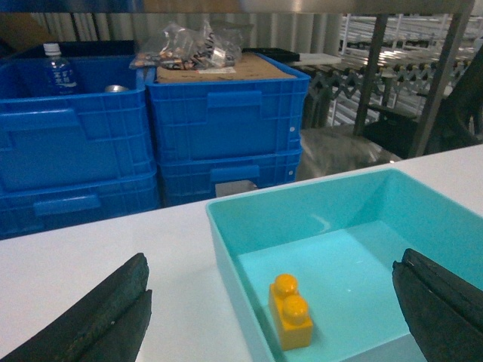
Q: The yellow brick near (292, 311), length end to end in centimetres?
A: It measures roughly 7.6 cm.
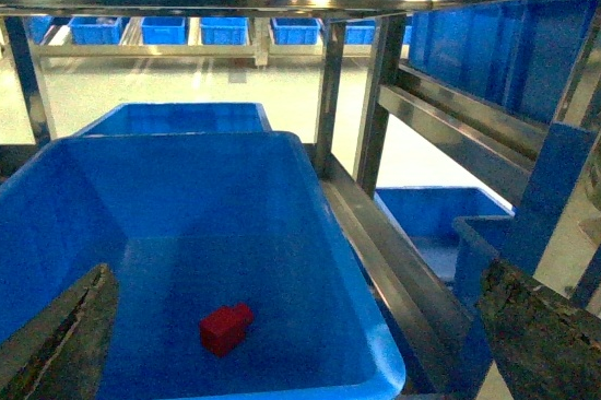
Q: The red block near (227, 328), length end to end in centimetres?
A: It measures roughly 6.2 cm.
